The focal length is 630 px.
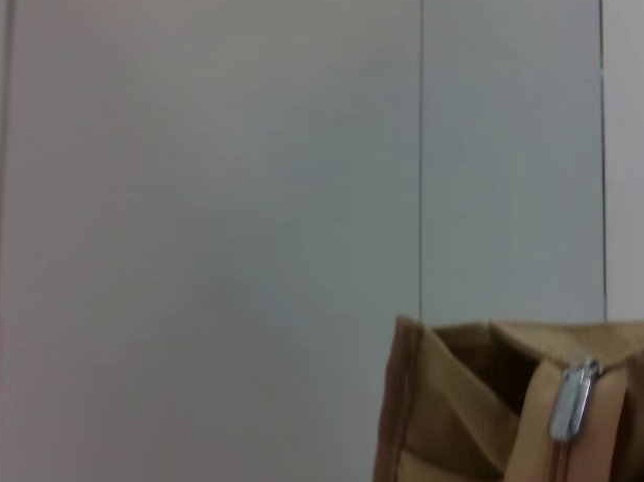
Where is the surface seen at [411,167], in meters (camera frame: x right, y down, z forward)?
(0.088, -0.072, 0.622)

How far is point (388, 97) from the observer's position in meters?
0.602

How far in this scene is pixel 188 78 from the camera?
0.465m

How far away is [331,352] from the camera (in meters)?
0.547

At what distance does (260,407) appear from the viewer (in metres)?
0.497

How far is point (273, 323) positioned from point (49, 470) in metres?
0.187

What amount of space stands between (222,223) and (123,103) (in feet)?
0.361

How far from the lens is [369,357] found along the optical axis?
0.578m

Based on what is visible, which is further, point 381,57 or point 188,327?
point 381,57

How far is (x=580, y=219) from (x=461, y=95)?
28.9 cm

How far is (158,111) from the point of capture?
450 mm

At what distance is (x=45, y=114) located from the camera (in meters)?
0.403

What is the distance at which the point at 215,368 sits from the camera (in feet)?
1.550

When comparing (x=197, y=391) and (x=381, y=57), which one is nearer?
(x=197, y=391)

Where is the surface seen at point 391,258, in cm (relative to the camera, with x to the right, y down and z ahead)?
(6.6, 1.6, 59.9)

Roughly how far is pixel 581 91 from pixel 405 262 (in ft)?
1.357

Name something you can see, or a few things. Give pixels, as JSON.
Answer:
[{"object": "slider", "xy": [572, 402]}]

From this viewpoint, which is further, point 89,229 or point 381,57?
point 381,57
